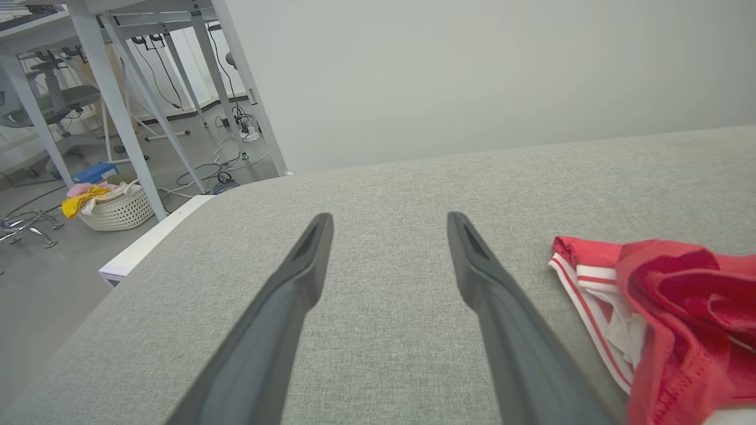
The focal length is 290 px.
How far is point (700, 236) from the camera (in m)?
0.220
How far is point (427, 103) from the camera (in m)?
0.616
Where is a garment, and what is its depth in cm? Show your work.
Position in the image: (95, 192)
Opposite edges: (63, 212), (100, 186)
Span in the image = sqrt((100 - 63)^2 + (212 - 186)^2) = 45 px
Physical span ≈ 18.2 cm
Depth = focal length * physical span / span in the image = 290 * 18.2 / 45 = 117.3 cm
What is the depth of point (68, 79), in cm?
211.6
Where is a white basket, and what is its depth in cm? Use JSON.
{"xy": [119, 214], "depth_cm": 111.4}
